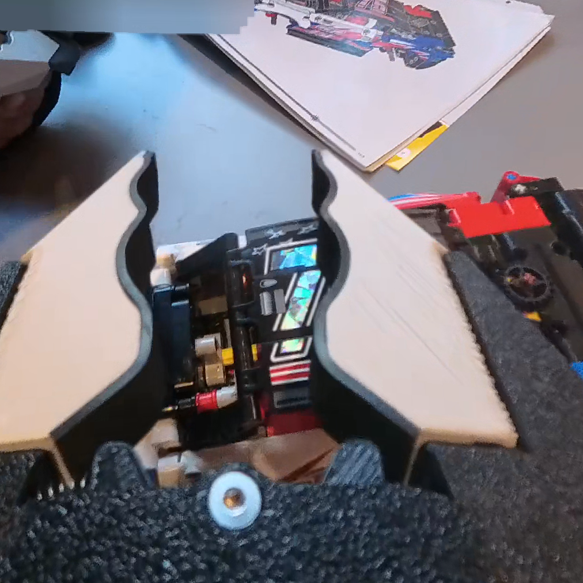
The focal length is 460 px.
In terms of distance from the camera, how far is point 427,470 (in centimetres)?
7.0

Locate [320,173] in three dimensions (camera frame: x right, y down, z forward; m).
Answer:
(0.007, -0.034, 0.126)

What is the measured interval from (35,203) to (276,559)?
1.005 ft

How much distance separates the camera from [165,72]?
34.1 cm

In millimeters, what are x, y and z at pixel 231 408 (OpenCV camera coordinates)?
(-24, 38, 176)

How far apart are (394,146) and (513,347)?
23.7 cm

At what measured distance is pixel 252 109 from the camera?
31.7 centimetres

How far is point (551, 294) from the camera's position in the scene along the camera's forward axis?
19.2cm

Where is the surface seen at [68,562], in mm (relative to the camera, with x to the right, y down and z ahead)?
(-23, 26, 50)

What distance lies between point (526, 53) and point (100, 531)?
15.22 inches

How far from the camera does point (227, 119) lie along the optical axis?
0.31 m

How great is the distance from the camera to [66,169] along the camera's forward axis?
11.88 inches

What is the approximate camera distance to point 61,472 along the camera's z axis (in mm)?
66

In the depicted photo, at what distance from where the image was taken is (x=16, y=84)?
0.20m

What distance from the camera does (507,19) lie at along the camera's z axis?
33.8 cm
